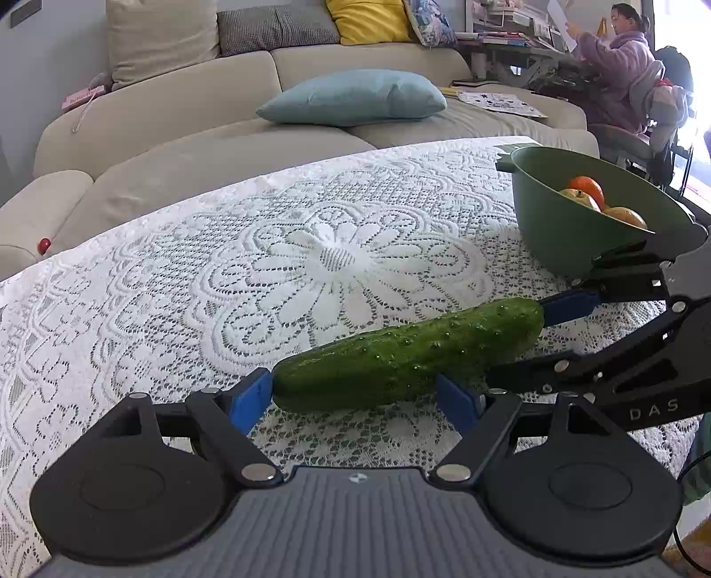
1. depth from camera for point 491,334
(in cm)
16.0 centimetres.
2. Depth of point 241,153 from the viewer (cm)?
57.9 centimetres.
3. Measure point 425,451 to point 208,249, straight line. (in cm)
28.0 centimetres.
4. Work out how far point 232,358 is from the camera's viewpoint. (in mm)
205 millimetres.
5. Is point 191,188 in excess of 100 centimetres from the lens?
No.
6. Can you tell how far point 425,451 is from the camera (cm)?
15.3 centimetres.
